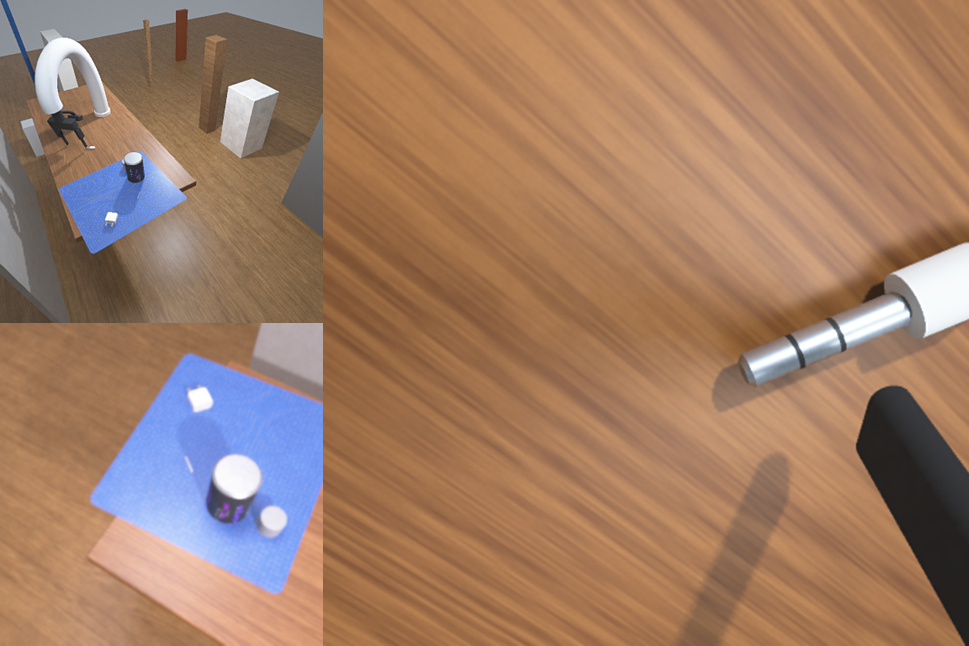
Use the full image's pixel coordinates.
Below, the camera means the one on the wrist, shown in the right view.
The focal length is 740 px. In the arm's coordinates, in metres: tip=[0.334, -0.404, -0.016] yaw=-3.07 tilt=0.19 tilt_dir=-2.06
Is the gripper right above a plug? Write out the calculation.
Plug: pixel (906, 304)
Spot straight below the gripper: (531, 372)
Offset right in the image ≈ 0.062 m
Offset up in the image ≈ 0.016 m
Image right, in the arm's axes = (cos(yaw), sin(yaw)) = (cos(-3.07), sin(-3.07)) = (-0.997, -0.072)
Image up, in the arm's axes = (-sin(yaw), cos(yaw)) = (0.072, -0.997)
Move = offset right * image right + offset up * image up = 0.062 * (-0.997, -0.072) + 0.016 * (0.072, -0.997) = (-0.061, -0.020) m
Target = tip + move = (0.334, -0.404) + (-0.061, -0.020) = (0.273, -0.424) m
Distance to move = sqrt((-0.061)^2 + (-0.020)^2) = 0.064 m
Lined up (within 0.02 m)? 0.064 >= 0.02, so no
